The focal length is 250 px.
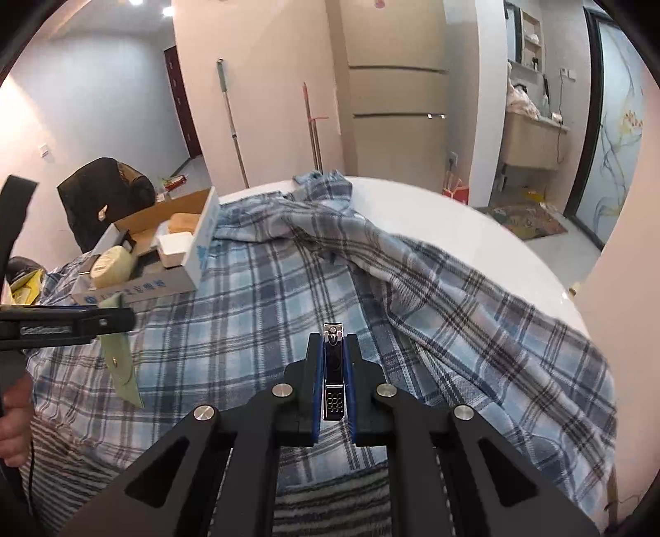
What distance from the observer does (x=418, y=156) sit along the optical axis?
1.190 m

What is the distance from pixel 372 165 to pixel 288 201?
3.366ft

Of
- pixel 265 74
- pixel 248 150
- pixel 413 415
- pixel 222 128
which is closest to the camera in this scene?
pixel 413 415

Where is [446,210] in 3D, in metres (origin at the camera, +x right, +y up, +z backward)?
(0.171, 0.094, -0.332)

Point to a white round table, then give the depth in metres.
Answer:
(474, 231), 0.294 metres

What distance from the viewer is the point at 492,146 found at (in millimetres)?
1217

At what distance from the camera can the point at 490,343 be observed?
16.5 centimetres

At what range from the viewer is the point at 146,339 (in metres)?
0.215

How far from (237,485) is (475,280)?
0.242 metres

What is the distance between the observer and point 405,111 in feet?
3.300

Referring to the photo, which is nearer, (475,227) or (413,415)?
(413,415)

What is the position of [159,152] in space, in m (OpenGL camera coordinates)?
(-2.342, 1.695, -2.610)

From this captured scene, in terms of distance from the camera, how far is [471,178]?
1.376 m

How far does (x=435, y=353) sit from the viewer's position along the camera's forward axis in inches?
6.61

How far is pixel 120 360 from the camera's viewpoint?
0.144 meters

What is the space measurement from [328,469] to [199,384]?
125 mm

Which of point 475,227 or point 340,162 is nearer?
point 475,227

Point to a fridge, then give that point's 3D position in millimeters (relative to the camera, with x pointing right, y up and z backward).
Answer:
(395, 82), at (311, 896, -898)

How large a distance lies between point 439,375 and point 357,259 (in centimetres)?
13.5
